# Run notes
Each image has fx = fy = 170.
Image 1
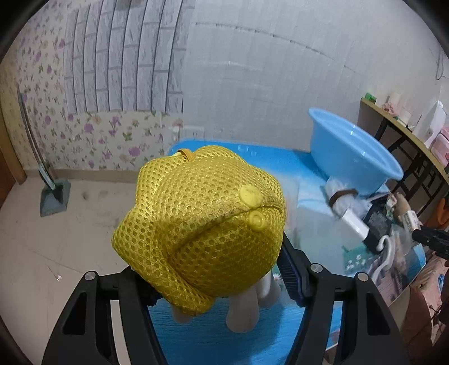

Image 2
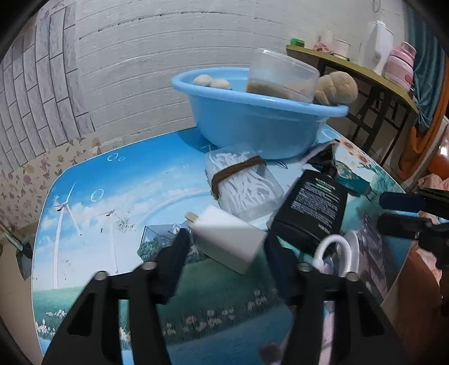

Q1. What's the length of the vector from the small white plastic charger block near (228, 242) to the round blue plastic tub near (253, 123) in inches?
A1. 4.6

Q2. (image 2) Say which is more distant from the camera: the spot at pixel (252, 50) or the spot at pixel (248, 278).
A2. spot at pixel (252, 50)

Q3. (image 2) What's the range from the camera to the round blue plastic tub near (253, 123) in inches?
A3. 6.4

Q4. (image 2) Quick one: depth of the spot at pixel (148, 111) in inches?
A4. 23.0

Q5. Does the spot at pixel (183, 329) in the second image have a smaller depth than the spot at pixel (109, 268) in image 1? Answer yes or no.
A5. Yes

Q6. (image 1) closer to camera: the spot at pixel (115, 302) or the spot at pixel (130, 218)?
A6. spot at pixel (130, 218)

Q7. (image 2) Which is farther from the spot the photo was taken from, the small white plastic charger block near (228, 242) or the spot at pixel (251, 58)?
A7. spot at pixel (251, 58)

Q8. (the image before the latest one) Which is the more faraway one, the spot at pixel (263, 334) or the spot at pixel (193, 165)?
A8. spot at pixel (263, 334)

